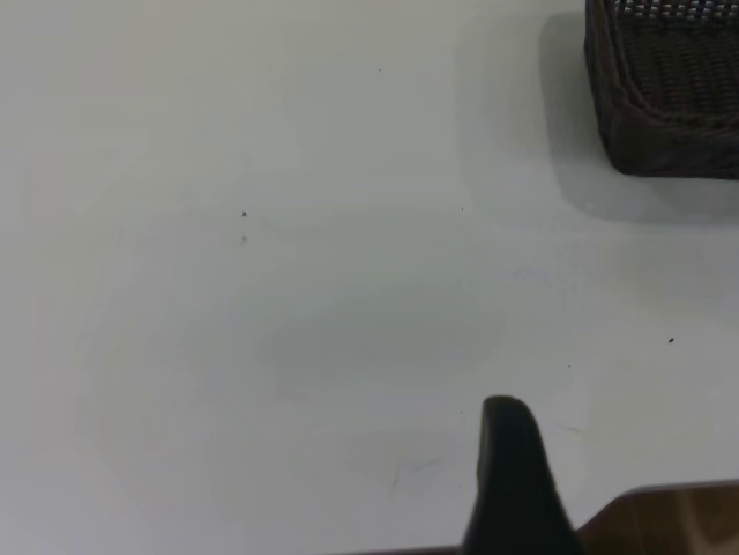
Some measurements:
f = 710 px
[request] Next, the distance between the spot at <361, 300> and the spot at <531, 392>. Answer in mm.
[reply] around 126 millimeters
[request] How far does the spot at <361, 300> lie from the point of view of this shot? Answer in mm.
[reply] around 479 millimeters
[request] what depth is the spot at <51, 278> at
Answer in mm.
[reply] around 487 millimeters
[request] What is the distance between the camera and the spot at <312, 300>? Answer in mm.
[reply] around 479 millimeters
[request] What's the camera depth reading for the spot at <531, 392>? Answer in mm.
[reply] around 444 millimeters
